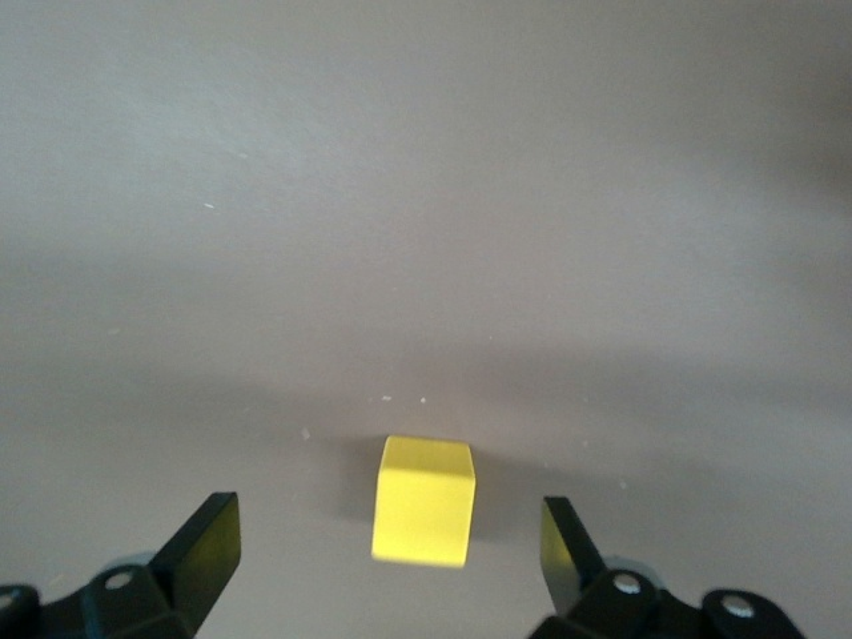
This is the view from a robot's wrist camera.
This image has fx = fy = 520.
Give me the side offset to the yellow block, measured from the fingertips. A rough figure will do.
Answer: 1 cm to the right
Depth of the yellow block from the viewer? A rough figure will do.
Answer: roughly 26 cm
